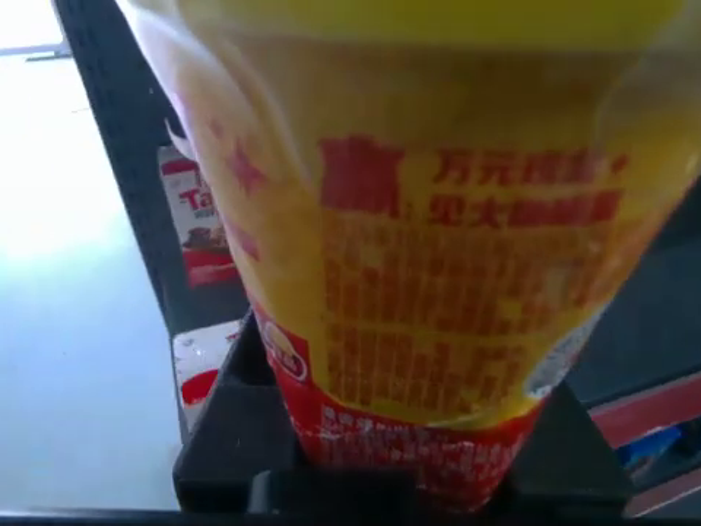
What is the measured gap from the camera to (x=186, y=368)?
10.29 inches

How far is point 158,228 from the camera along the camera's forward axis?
0.45 m

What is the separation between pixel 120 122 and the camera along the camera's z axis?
15.50 inches

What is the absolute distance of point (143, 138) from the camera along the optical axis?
40.7 centimetres

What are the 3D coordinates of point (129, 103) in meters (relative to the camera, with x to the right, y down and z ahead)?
(-0.178, -0.129, 0.388)

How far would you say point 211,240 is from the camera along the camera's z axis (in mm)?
445

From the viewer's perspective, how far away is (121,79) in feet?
1.24

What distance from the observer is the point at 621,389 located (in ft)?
1.40

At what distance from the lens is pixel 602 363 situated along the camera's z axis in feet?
1.47

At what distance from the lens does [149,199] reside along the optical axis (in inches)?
17.17

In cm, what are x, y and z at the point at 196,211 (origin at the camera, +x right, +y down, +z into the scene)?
(-13.4, -4.5, 42.1)
